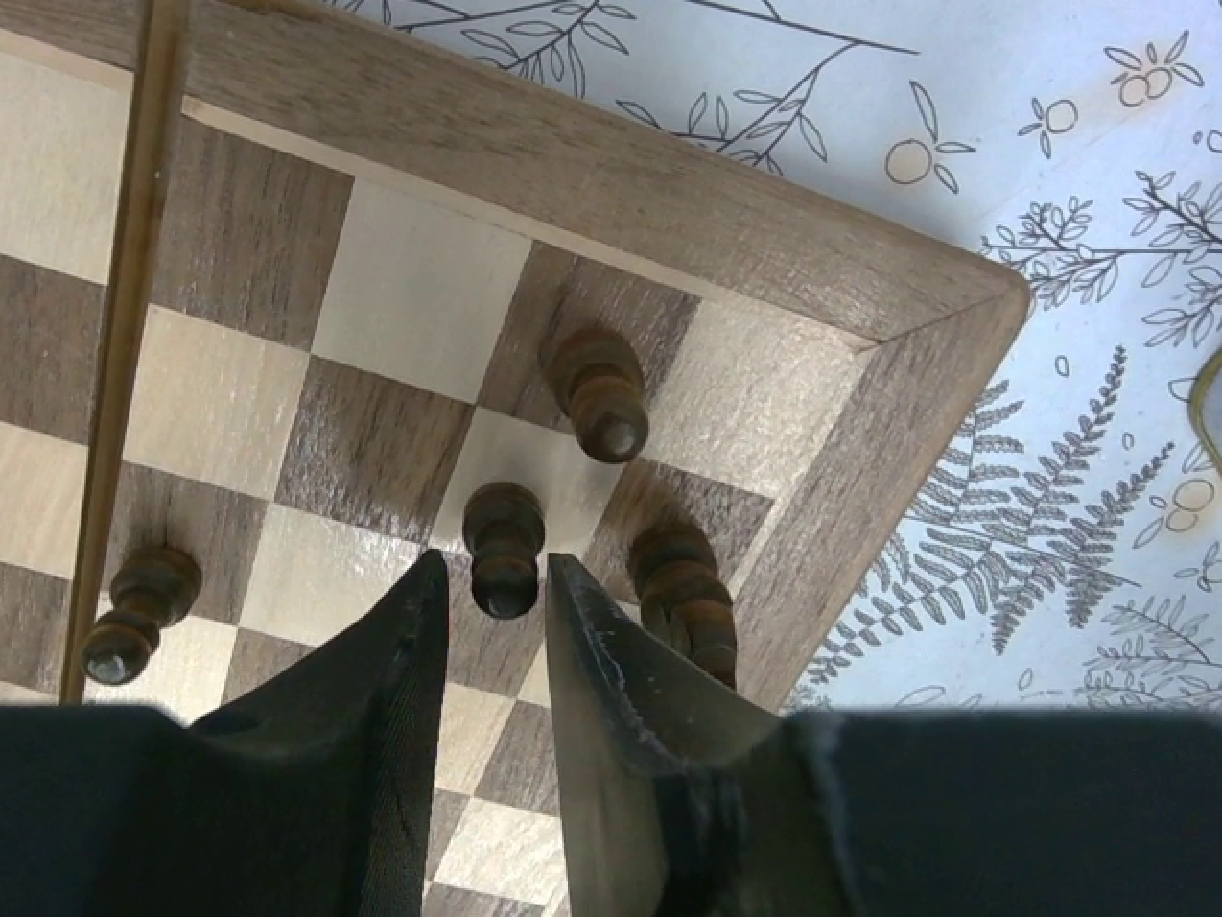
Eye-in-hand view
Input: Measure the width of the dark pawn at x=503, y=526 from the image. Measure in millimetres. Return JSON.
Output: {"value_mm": 12}
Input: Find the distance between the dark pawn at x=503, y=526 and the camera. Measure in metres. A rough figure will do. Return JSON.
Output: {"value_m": 0.15}
